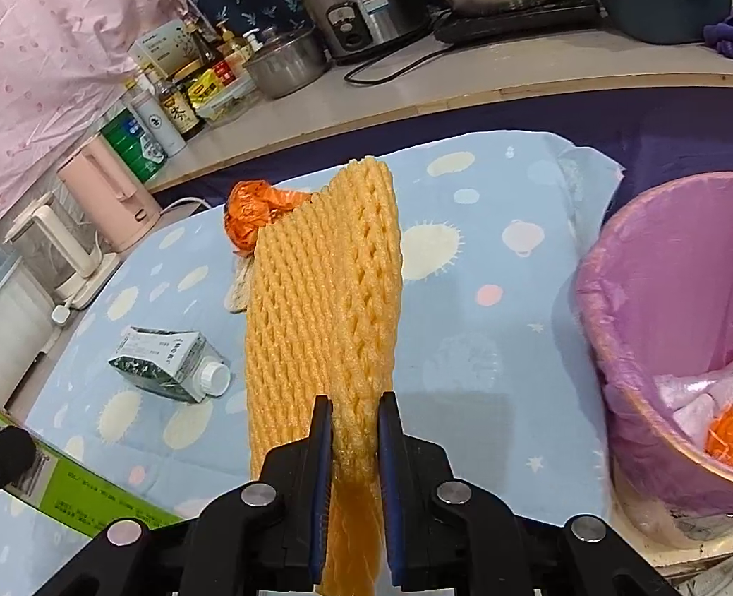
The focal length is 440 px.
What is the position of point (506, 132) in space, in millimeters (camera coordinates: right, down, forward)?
(159, -186, 451)

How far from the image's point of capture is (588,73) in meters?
0.414

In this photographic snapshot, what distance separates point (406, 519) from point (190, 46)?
140.3 cm

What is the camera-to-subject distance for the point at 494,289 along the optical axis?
0.306 metres

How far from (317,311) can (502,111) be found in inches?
18.31

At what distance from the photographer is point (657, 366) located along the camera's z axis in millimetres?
312

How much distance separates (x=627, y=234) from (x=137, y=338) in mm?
420

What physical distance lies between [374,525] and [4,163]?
1093mm

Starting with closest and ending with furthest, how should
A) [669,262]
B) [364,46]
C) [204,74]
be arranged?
[669,262] → [364,46] → [204,74]

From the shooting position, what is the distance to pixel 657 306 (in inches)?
11.54

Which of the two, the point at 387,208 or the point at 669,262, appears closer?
the point at 387,208

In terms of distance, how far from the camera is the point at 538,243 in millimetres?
321

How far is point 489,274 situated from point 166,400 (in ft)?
0.987

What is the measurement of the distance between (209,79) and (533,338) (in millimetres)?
1108

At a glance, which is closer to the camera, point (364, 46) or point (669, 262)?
point (669, 262)

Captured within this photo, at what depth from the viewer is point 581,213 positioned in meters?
0.417

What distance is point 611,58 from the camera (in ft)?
1.379

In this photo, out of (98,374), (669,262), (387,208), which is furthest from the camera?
(98,374)

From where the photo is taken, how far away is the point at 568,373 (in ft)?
0.787

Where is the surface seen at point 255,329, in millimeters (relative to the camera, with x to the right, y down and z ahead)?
(-39, 11, 152)

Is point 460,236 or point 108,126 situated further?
point 108,126

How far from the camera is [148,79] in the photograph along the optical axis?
3.404 ft

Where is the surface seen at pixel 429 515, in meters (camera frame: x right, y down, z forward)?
(0.012, 0.041, 0.074)
